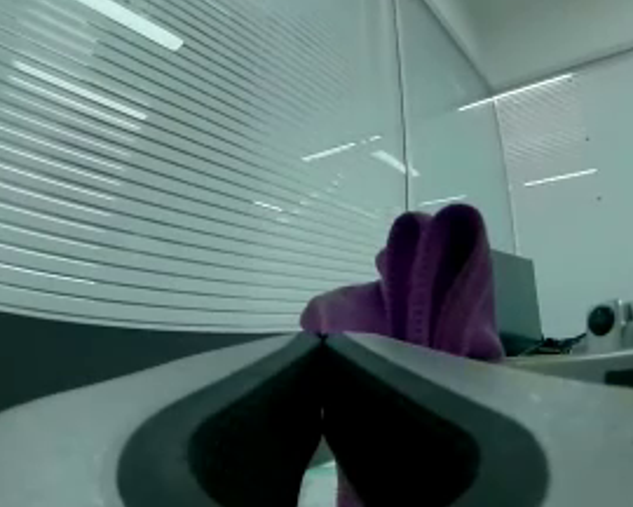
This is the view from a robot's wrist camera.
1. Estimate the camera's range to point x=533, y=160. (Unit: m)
1.878 m.
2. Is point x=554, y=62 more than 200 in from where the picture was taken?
No.
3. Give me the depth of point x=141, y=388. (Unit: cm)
7.1 cm.
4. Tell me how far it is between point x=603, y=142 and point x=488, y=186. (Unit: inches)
32.9 in.
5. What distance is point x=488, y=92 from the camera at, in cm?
194.5 cm.
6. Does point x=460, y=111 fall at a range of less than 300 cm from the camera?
Yes.
